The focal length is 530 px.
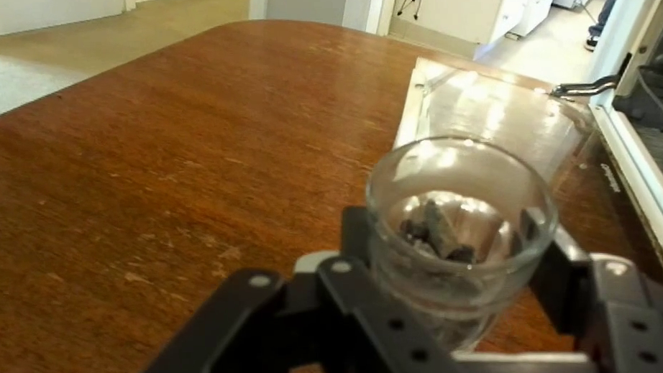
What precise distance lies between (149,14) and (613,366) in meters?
3.07

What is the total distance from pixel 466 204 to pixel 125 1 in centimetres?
300.2

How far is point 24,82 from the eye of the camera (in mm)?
1977

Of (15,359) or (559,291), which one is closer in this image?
(559,291)

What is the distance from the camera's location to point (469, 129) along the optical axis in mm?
438

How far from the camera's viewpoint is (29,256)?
0.26 m

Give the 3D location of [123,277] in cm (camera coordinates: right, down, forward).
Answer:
(-10.0, 4.4, 25.8)

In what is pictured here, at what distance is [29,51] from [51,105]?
2158mm

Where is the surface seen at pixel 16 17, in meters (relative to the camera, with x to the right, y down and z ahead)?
(-1.368, -0.737, 2.337)

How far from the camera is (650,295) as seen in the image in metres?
0.12

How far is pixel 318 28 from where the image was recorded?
2.066 feet

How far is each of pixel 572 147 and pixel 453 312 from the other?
36.5cm

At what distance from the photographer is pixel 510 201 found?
0.521ft

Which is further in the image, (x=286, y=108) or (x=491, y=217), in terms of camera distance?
(x=286, y=108)

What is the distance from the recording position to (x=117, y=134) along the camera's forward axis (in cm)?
36.5

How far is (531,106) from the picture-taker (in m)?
0.49

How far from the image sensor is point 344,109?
453 millimetres

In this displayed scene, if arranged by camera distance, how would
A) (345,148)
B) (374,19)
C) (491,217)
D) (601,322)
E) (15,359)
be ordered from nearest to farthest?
(601,322), (491,217), (15,359), (345,148), (374,19)

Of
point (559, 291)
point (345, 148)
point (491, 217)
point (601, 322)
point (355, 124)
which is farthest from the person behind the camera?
point (355, 124)

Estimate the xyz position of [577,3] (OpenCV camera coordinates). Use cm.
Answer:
(220.2, -163.5, 464.6)

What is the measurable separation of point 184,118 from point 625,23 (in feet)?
1.25

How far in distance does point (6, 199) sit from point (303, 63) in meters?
0.31
